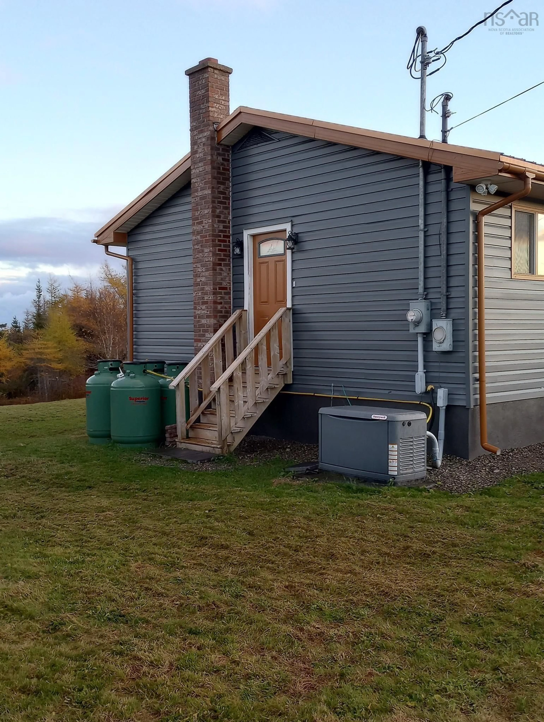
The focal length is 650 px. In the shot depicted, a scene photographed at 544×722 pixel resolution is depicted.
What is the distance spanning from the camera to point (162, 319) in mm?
11445

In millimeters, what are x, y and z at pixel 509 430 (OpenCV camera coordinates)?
(2827, 831, 7699)

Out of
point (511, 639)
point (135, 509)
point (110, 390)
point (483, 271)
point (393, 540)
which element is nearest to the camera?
point (511, 639)

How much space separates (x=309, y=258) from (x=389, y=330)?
1653 millimetres

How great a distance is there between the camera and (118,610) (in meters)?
3.57

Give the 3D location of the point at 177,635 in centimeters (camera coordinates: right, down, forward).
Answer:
(-48, 139, 328)

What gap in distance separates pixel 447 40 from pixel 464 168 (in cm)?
776

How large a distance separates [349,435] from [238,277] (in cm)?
395

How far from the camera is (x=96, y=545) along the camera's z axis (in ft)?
15.6

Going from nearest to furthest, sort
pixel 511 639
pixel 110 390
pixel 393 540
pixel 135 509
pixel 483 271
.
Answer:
pixel 511 639
pixel 393 540
pixel 135 509
pixel 483 271
pixel 110 390

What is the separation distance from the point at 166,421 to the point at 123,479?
202cm

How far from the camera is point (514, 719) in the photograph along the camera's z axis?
8.34 feet

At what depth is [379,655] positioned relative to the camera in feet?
9.99

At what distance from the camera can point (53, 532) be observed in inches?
200

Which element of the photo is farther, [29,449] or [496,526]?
[29,449]

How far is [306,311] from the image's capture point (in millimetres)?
8867

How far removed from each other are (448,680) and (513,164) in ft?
17.0

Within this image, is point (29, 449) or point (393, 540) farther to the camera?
point (29, 449)

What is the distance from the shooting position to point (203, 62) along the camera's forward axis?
956cm

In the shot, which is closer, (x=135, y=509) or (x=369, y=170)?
(x=135, y=509)

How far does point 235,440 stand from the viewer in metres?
8.10

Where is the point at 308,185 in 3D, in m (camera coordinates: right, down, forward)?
(0.50, -2.37, 8.76)

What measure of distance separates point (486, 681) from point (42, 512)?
4.15 meters
